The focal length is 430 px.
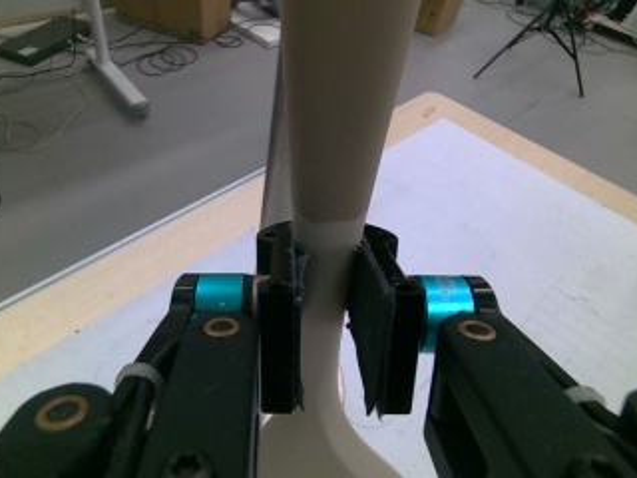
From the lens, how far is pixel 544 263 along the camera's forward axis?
511mm

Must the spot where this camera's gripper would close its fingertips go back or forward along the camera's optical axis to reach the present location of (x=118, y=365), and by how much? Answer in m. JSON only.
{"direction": "forward", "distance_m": 0.227}

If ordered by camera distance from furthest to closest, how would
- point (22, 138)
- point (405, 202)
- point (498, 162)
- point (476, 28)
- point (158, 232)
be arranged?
1. point (476, 28)
2. point (22, 138)
3. point (498, 162)
4. point (405, 202)
5. point (158, 232)

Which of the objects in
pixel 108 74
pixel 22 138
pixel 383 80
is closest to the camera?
pixel 383 80

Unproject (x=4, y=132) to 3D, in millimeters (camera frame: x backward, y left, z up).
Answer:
(-1439, 1119, 381)

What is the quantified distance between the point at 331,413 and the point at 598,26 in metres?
3.94

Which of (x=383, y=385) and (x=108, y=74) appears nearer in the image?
(x=383, y=385)

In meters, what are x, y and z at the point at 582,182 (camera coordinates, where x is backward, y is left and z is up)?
(-0.657, -0.379, 0.082)

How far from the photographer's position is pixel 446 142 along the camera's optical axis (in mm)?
650

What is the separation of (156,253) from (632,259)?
54.7 centimetres

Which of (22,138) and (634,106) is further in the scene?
(634,106)

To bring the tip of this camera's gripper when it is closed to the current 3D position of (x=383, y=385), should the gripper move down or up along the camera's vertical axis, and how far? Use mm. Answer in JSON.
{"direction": "down", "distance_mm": 20}

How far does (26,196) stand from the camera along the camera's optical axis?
1269 mm

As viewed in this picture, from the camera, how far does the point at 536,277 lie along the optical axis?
0.49 meters

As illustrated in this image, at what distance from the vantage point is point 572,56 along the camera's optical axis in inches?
100.38

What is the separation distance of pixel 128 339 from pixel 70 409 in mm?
339

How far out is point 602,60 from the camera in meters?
2.83

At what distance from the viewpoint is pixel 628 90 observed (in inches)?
101.41

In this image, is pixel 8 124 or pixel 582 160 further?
pixel 582 160

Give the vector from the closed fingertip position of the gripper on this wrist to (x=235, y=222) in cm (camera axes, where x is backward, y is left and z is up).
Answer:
(-36.0, 9.2, 2.6)

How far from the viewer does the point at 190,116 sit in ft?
5.53

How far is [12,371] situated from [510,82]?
262.4 cm

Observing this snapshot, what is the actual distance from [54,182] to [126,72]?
746 millimetres

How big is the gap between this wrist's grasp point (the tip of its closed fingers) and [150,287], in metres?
0.33

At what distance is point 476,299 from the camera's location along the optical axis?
0.273 feet

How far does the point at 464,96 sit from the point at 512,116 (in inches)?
9.69

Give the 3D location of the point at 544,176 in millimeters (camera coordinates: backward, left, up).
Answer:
(-633, -314, 88)
